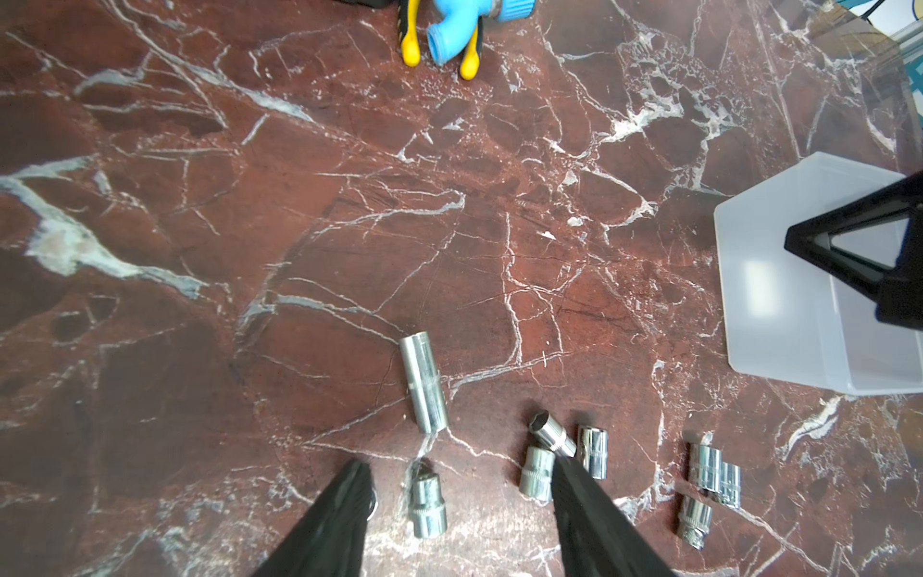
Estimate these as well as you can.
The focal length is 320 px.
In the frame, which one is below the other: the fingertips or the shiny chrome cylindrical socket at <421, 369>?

the fingertips

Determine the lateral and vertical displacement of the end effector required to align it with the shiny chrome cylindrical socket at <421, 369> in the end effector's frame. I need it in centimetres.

left 2.0 centimetres, down 2.3 centimetres

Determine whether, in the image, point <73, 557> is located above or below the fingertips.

below

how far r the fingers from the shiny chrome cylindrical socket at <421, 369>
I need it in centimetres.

roughly 7.5 centimetres

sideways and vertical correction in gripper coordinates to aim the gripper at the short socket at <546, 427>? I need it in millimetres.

right 49 millimetres, down 62 millimetres

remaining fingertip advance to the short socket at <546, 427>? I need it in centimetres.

roughly 6.8 centimetres

